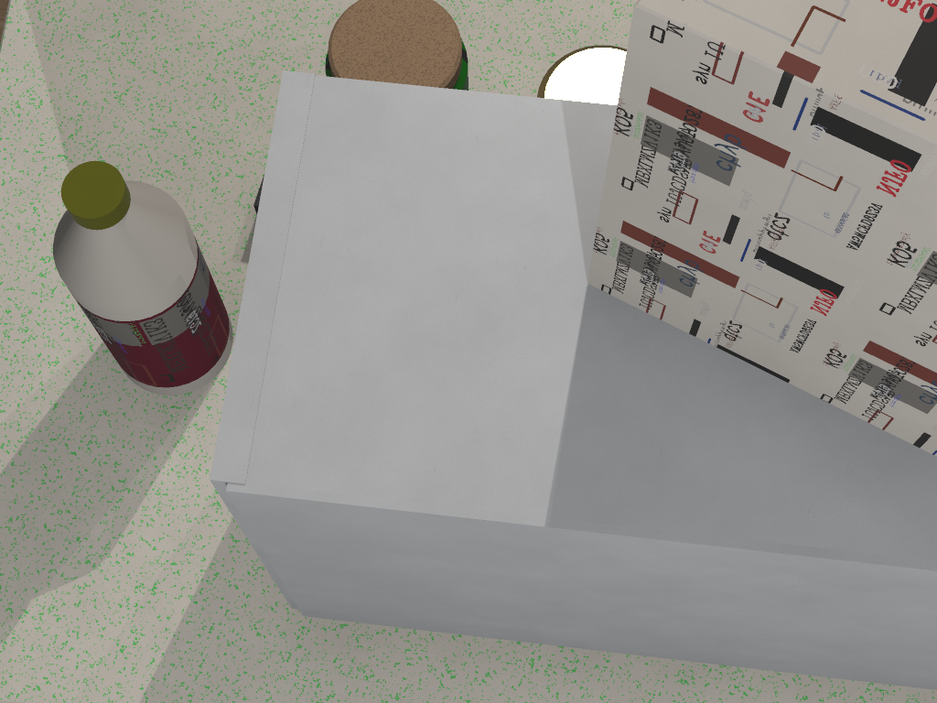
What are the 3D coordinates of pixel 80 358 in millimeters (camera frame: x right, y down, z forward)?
(-230, 4, 916)

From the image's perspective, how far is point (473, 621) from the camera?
816mm

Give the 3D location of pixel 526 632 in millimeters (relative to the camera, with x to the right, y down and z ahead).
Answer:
(31, 151, 829)

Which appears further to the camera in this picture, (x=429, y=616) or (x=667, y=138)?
(x=429, y=616)

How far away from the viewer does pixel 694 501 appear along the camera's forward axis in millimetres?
600

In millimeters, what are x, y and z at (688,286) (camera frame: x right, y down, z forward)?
(83, -24, 583)

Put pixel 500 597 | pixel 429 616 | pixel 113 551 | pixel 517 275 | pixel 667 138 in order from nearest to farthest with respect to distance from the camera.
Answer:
pixel 667 138 → pixel 517 275 → pixel 500 597 → pixel 429 616 → pixel 113 551

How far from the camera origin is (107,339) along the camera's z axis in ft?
2.737

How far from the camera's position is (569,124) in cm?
65.6

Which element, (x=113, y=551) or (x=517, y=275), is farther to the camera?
(x=113, y=551)

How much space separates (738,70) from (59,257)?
44.0 centimetres

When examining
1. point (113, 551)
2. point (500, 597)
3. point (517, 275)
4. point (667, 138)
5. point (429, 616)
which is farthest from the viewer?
point (113, 551)

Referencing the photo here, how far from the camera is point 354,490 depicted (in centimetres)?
60.3

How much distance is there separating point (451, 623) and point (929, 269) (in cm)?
41.7

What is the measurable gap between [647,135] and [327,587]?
35.5 centimetres

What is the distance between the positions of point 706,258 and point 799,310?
3.8 cm

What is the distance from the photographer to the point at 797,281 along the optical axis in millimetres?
534

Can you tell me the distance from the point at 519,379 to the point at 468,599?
0.179 metres

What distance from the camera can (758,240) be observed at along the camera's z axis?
0.522 m

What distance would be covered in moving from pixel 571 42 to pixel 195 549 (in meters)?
0.395

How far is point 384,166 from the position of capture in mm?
650

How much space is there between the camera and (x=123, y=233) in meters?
0.747
